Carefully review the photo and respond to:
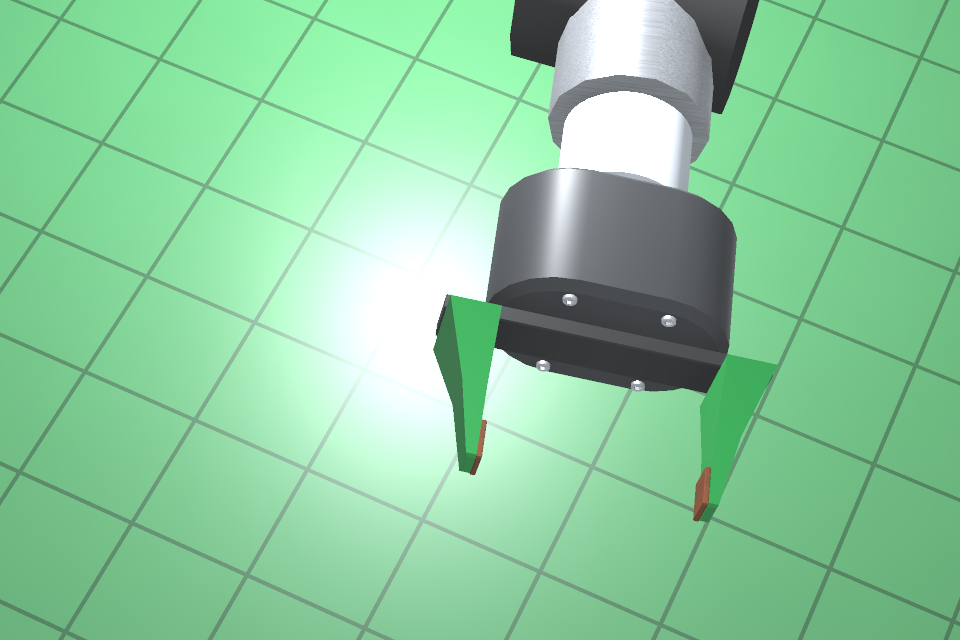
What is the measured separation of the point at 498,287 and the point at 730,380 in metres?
0.084

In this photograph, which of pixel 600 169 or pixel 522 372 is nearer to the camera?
pixel 600 169

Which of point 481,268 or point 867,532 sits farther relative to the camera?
point 481,268

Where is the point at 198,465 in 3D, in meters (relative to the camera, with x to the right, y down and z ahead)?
(-0.111, 0.057, 0.869)

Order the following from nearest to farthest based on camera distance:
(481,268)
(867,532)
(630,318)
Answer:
(630,318) < (867,532) < (481,268)

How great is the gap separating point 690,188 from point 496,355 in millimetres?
118

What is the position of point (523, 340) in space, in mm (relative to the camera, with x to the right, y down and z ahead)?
(15, 7, 745)

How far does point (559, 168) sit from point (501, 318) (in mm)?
60

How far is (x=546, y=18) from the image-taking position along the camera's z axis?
2.692 feet

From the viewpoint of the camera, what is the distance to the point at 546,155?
3.118 ft

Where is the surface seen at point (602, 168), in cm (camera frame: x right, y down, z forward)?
(4.3, -5.3, 76.6)

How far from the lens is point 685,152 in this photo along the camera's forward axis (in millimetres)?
786

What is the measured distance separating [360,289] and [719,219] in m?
0.203

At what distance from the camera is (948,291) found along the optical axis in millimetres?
921

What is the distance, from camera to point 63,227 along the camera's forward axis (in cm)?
92.4

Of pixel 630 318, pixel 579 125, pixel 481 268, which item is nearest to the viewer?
pixel 630 318

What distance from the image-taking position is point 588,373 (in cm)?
76.7

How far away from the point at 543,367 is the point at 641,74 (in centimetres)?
11.1

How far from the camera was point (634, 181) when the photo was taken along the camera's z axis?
0.756 metres

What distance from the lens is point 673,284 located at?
28.94 inches

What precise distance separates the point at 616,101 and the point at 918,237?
8.25 inches

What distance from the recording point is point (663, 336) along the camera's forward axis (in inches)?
29.27

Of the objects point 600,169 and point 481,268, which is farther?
point 481,268
